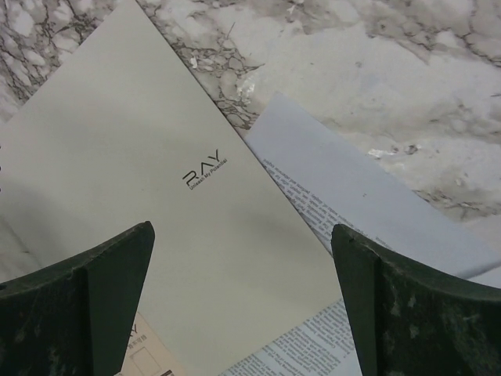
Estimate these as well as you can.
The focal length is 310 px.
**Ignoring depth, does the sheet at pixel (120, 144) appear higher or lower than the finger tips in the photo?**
higher

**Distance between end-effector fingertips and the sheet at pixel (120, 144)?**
18.3 centimetres

